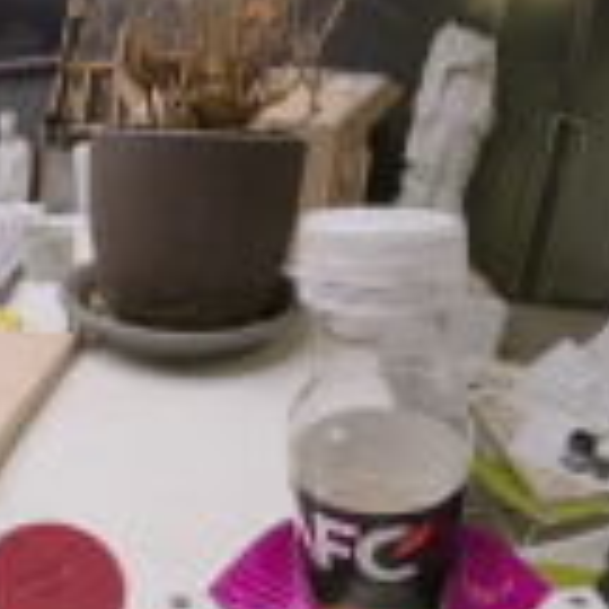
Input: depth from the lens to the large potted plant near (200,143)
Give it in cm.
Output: 38.0 cm
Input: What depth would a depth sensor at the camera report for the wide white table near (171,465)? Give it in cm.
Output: 30.9 cm
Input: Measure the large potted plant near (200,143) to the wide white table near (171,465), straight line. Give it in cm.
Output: 24.5 cm
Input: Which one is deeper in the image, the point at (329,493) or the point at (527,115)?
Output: the point at (527,115)
